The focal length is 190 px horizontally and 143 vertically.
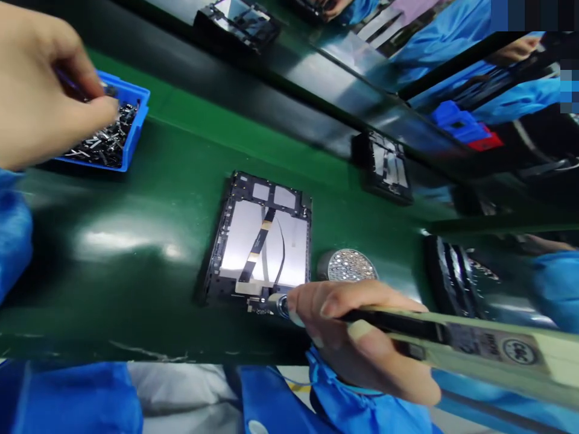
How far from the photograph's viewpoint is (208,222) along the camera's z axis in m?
0.243

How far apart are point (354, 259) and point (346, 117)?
0.508 meters

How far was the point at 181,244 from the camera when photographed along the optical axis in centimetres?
20.9

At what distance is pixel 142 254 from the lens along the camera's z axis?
17.9cm

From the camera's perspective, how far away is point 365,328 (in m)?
0.119

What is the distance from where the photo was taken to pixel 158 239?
195mm

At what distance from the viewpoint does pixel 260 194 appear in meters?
0.293

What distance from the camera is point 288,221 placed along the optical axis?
313 millimetres

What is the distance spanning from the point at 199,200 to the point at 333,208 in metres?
0.280

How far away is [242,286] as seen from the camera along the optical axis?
0.225 metres

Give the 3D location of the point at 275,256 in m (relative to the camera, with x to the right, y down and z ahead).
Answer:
(-0.020, 0.076, 0.288)

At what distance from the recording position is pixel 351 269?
393 mm

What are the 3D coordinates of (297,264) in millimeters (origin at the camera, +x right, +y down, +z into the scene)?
(9, 91, 299)

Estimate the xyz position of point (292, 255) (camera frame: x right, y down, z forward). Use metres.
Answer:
(0.003, 0.073, 0.299)
